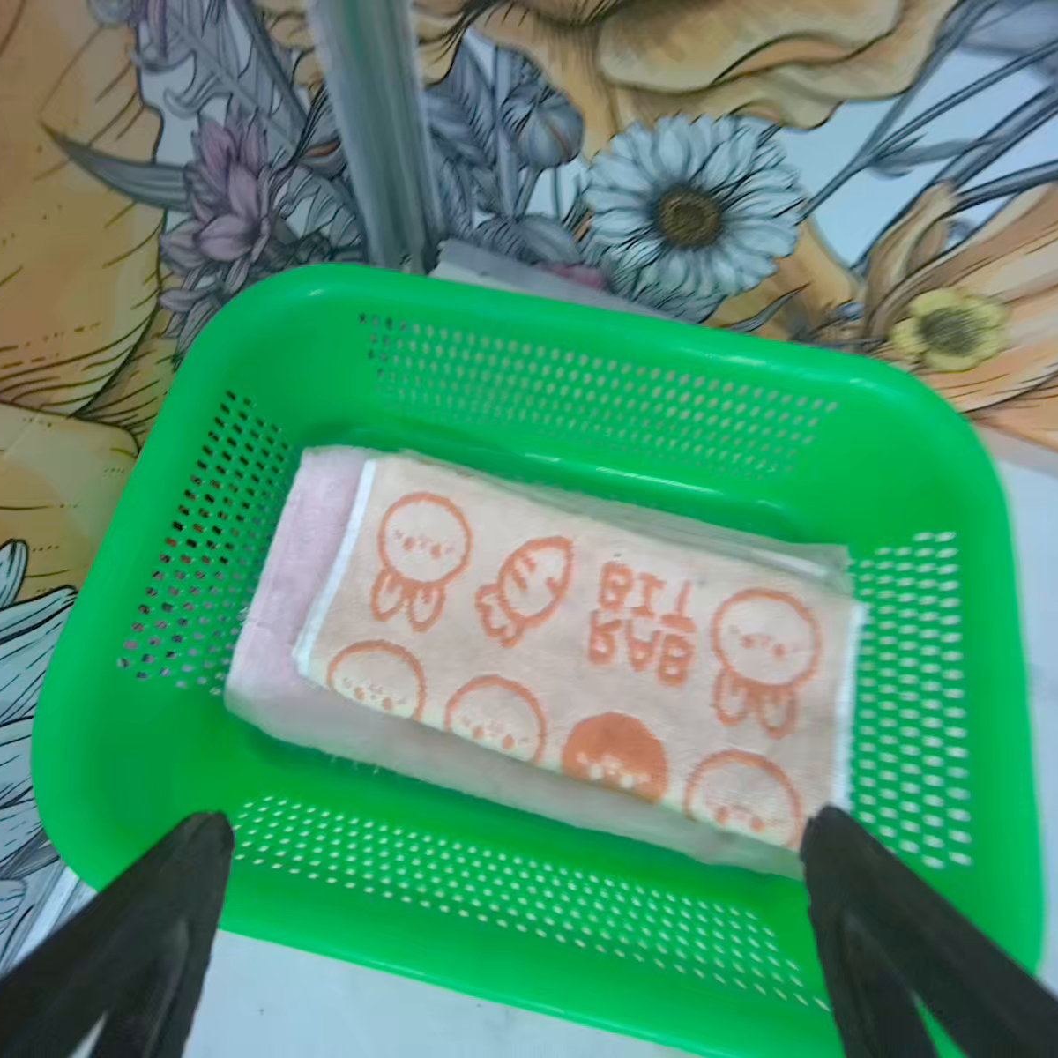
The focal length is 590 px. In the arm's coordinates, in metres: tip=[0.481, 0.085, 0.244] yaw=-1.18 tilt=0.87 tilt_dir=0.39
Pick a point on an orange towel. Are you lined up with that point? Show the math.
Orange towel: at (573, 642)
Spot straight below the gripper: (513, 803)
Gap right in the picture ~ 0.029 m
Gap up in the picture ~ 0.069 m
Picture right, in the arm's axes = (cos(yaw), sin(yaw)) = (cos(-1.18), sin(-1.18)) = (0.381, -0.925)
Picture up, in the arm's axes = (-sin(yaw), cos(yaw)) = (0.925, 0.381)
Move = gap right * picture right + gap up * picture up = 0.029 * (0.381, -0.925) + 0.069 * (0.925, 0.381) = (0.075, -0.001) m
Goal = tip + move = (0.481, 0.085) + (0.075, -0.001) = (0.556, 0.084) m
Distance to move = sqrt(0.075**2 + (-0.001)**2) = 0.075 m
Lined up (within 0.02 m)? 0.075 >= 0.02, so no
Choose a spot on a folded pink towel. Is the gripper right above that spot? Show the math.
Folded pink towel: at (289, 596)
Spot straight below the gripper: (513, 803)
Gap right in the picture ~ -0.115 m
Gap up in the picture ~ 0.092 m
Picture right, in the arm's axes = (cos(yaw), sin(yaw)) = (cos(-1.18), sin(-1.18)) = (0.381, -0.925)
Picture up, in the arm's axes = (-sin(yaw), cos(yaw)) = (0.925, 0.381)
Move = gap right * picture right + gap up * picture up = -0.115 * (0.381, -0.925) + 0.092 * (0.925, 0.381) = (0.041, 0.141) m
Goal = tip + move = (0.481, 0.085) + (0.041, 0.141) = (0.522, 0.226) m
Distance to move = sqrt(0.041**2 + 0.141**2) = 0.147 m
Lined up (within 0.02 m)? 0.147 >= 0.02, so no
